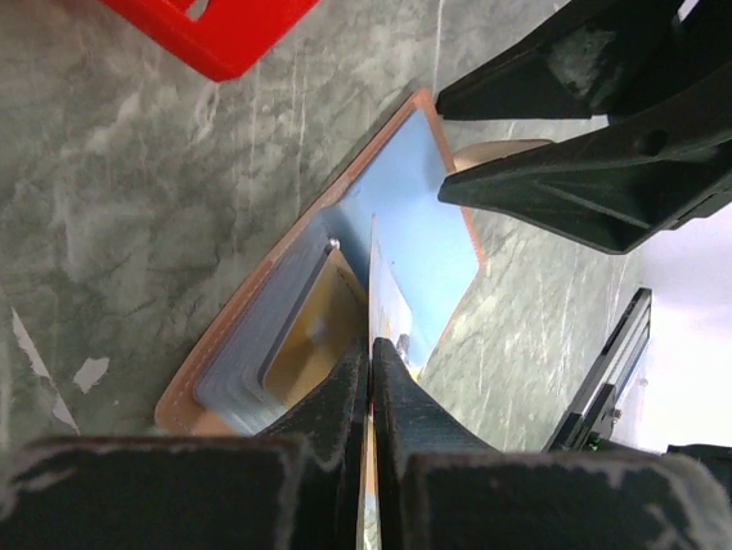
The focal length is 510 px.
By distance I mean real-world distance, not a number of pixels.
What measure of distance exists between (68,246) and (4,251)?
13 millimetres

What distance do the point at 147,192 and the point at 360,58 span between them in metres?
0.095

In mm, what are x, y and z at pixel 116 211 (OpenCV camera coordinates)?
(-62, -16, 125)

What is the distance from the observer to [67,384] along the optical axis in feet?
0.398

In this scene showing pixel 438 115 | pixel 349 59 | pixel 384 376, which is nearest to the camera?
pixel 384 376

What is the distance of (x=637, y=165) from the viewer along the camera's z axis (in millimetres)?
171

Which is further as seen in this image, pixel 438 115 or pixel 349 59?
pixel 438 115

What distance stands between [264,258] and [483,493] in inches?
5.41

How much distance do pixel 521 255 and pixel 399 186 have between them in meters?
0.153

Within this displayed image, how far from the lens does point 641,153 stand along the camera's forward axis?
0.494 feet

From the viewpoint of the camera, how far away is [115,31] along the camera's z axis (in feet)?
0.392

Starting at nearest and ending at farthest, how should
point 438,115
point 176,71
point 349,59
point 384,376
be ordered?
point 384,376
point 176,71
point 349,59
point 438,115

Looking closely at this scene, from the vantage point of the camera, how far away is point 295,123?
165 mm

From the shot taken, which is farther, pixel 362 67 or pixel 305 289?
pixel 362 67

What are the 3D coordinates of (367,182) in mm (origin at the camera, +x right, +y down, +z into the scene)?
(1, -33, 182)

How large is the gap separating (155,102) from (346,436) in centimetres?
9.9

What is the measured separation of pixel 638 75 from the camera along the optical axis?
201 mm

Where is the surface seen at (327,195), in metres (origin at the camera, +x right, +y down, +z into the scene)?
(-0.014, -0.028, 0.180)

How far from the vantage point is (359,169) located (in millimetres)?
188

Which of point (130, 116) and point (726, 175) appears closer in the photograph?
point (130, 116)

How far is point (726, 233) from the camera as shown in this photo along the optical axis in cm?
57.8

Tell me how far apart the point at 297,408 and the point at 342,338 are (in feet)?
0.257

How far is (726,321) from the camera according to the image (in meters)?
0.621
